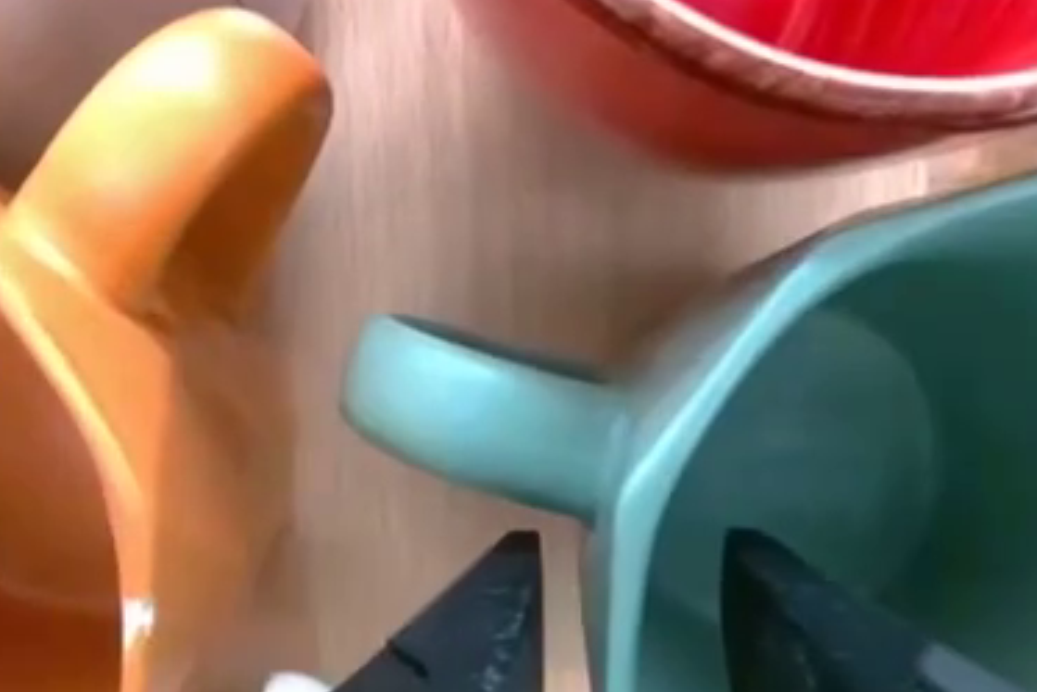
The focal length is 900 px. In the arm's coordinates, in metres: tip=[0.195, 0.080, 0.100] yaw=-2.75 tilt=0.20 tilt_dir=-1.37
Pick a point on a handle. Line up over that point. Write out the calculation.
Handle: at (496, 418)
Going straight down, the gripper lands at: (640, 568)
Offset right in the picture ≈ -0.017 m
Offset up in the picture ≈ 0.021 m
Picture right, in the arm's axes = (cos(yaw), sin(yaw)) = (cos(-2.75), sin(-2.75)) = (-0.924, -0.382)
Picture up, in the arm's axes = (-sin(yaw), cos(yaw)) = (0.382, -0.924)
Move = offset right × picture right + offset up × picture up = -0.017 × (-0.924, -0.382) + 0.021 × (0.382, -0.924) = (0.024, -0.013) m
Target = tip + move = (0.195, 0.080) + (0.024, -0.013) = (0.219, 0.067) m
Length of the move = √(0.024² + (-0.013)²) = 0.027 m
Lined up before moving (within 0.02 m)? 0.027 ≥ 0.02, so no
